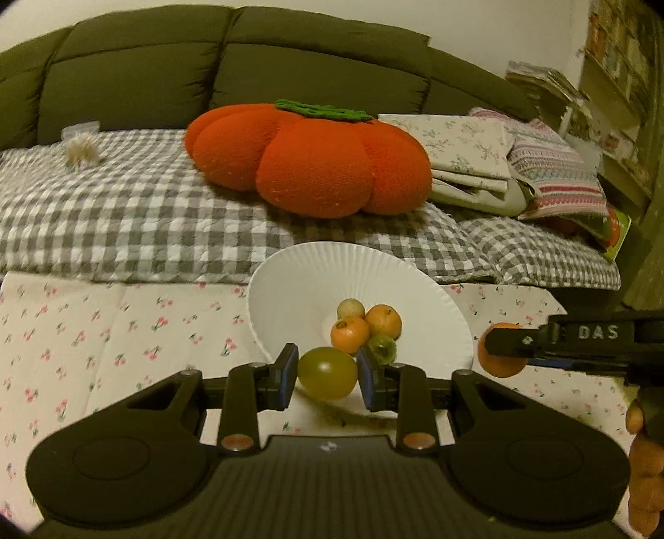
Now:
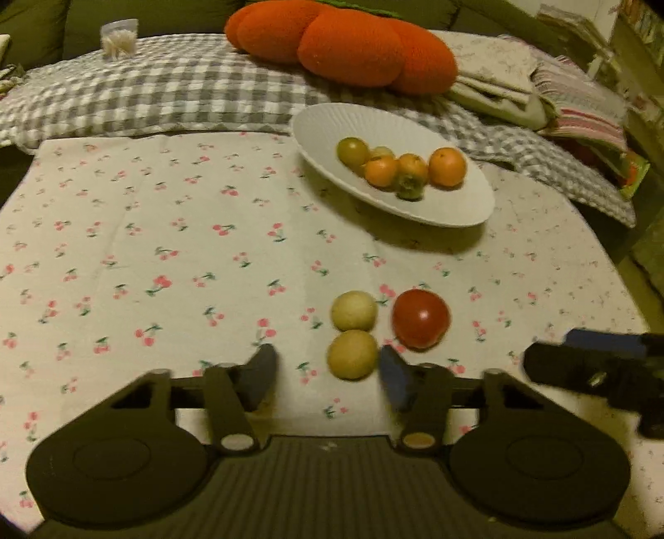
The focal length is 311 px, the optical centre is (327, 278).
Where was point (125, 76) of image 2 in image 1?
[80, 205]
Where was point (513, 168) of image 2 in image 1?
[494, 280]
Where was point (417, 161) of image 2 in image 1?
[389, 316]
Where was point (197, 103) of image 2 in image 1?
[152, 248]
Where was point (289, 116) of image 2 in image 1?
[250, 264]
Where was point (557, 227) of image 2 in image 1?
hidden
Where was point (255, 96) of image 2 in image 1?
[212, 240]
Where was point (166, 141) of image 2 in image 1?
[124, 292]
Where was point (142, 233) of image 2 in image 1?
hidden
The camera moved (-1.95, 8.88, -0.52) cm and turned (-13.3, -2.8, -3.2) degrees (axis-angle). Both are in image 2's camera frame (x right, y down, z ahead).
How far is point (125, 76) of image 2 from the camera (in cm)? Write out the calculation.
In image 1: (80, 205)
Lens distortion: too large to triangulate
Depth by eye ≈ 25.9 cm
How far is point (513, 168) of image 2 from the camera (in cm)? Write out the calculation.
In image 1: (494, 280)
Lens distortion: too large to triangulate
Depth by eye ≈ 37.1 cm
